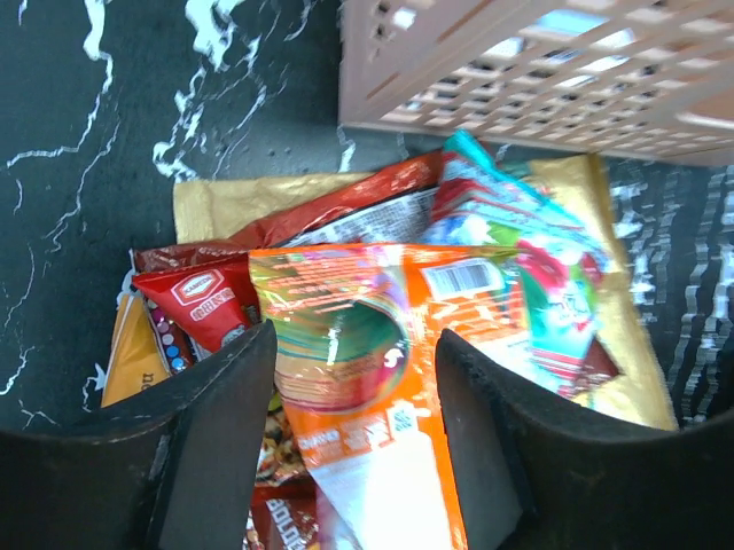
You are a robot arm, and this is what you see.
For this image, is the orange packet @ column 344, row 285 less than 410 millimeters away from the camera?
Yes.

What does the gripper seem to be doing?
It seems to be picking up a packet from a pile of colourful packets.

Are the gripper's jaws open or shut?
Open

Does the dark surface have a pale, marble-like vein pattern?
Yes, pale veins run across the dark surface.

